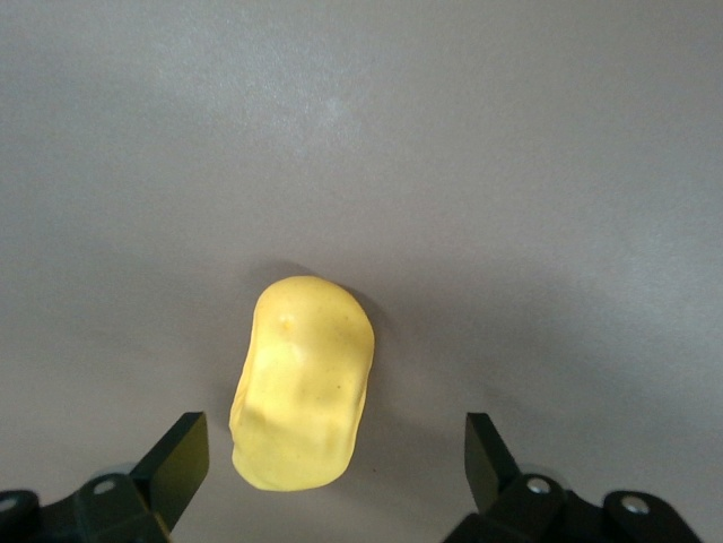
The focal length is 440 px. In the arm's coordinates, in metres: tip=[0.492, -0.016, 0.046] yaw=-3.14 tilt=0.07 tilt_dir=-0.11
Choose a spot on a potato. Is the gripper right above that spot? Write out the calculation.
Potato: pixel (297, 407)
Where the gripper would land: (338, 439)
Error right in the image: about -0.014 m
Error up in the image: about 0.014 m
Image right, in the arm's axes = (cos(yaw), sin(yaw)) = (cos(-3.14), sin(-3.14)) = (-1.000, -0.002)
Image up, in the arm's axes = (-sin(yaw), cos(yaw)) = (0.002, -1.000)
Move = error right * image right + error up * image up = -0.014 * (-1.000, -0.002) + 0.014 * (0.002, -1.000) = (0.014, -0.014) m
Goal = tip + move = (0.492, -0.016) + (0.014, -0.014) = (0.506, -0.030) m
Length of the move = sqrt(0.014^2 + (-0.014)^2) = 0.01980 m
Lined up (within 0.02 m)? 0.01980 < 0.02, so yes
